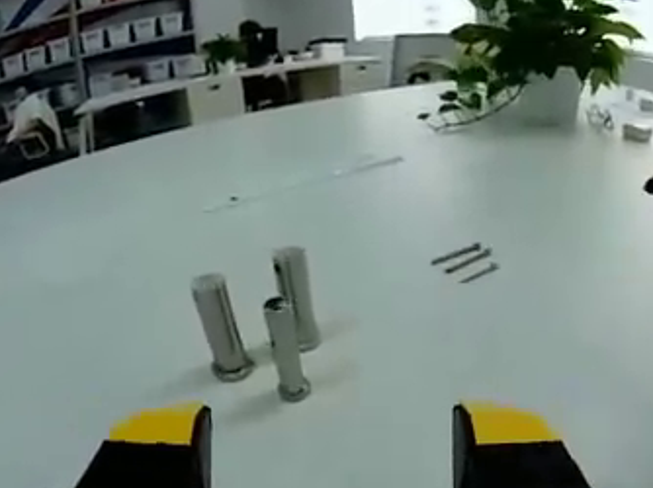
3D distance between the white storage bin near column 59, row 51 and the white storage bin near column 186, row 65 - 1694 millimeters
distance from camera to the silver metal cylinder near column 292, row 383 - 214 millimeters
